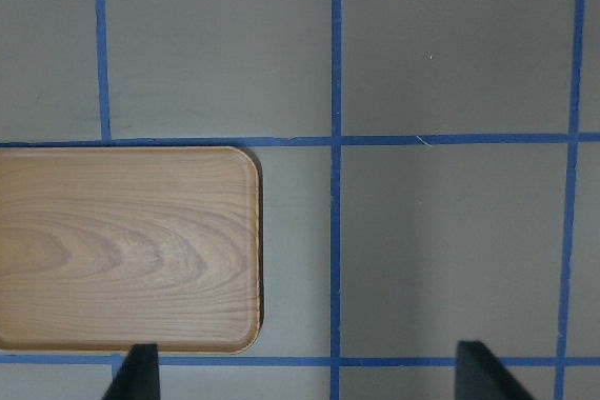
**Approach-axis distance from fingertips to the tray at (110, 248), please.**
That'd be 14.4 inches.

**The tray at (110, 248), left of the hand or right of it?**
For the tray at (110, 248), it's left.

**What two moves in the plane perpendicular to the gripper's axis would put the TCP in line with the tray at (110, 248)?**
You'd move 7.3 inches to the left and 2.4 inches down.

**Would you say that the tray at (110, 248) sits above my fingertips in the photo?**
Yes.

